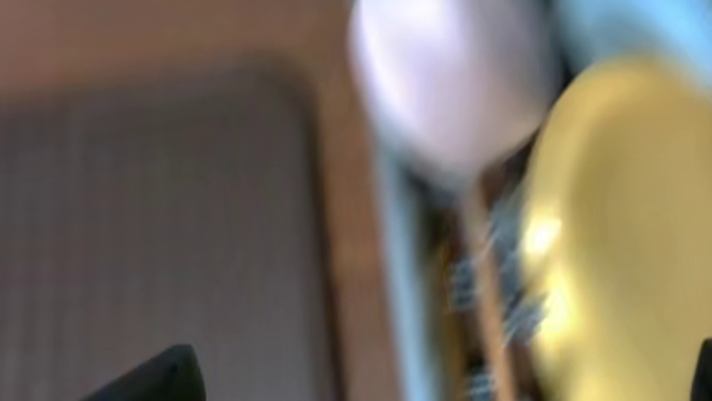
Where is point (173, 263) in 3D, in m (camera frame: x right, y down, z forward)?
(-0.106, 0.037, 0.373)

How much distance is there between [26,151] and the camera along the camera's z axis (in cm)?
40.7

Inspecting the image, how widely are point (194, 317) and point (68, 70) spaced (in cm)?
19.0

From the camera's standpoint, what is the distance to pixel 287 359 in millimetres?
348

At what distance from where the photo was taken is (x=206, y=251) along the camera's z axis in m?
0.372

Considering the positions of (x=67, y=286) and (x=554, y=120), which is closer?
(x=554, y=120)

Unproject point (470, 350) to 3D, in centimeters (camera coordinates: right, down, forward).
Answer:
(6.3, 8.2, 32.4)

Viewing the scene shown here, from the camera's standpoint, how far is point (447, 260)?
340mm

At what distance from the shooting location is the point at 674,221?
22.1 centimetres

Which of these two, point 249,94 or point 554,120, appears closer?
point 554,120

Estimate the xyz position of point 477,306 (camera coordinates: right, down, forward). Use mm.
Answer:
(67, 58, 325)

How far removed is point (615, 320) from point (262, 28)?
290 millimetres

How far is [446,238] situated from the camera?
34.5cm

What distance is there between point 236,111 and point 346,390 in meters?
0.186

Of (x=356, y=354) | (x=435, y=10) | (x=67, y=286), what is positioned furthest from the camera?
(x=67, y=286)

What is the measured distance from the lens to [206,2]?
42.0 centimetres

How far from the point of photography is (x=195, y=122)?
0.396 m

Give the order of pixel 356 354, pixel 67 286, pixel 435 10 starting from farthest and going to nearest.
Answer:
pixel 67 286 → pixel 356 354 → pixel 435 10

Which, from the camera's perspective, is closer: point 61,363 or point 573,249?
point 573,249

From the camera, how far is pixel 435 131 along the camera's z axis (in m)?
0.263

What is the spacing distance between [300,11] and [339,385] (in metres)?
0.242

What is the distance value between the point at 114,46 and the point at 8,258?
0.149m

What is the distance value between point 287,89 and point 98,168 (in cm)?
12.8
